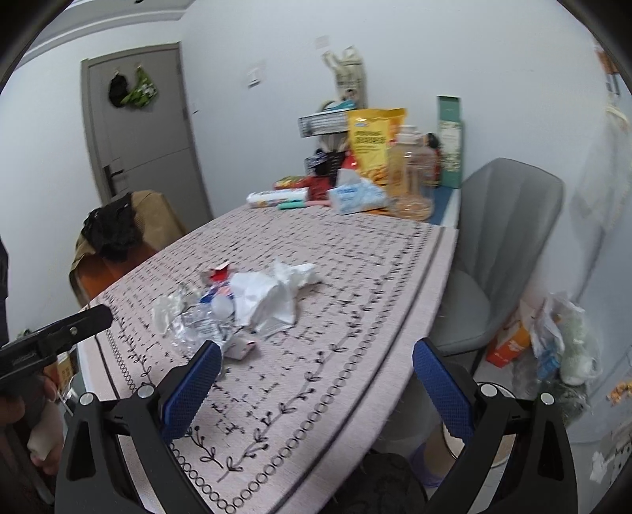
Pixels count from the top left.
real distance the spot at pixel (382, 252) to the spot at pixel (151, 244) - 29.9 inches
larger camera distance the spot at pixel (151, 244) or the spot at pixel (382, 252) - the spot at pixel (151, 244)
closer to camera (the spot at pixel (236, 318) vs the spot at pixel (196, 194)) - the spot at pixel (236, 318)
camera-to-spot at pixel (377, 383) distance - 9.0 inches
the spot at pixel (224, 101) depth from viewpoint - 48.3 inches
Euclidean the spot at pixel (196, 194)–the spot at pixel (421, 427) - 86.3 inches
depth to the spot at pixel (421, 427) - 29.4 inches
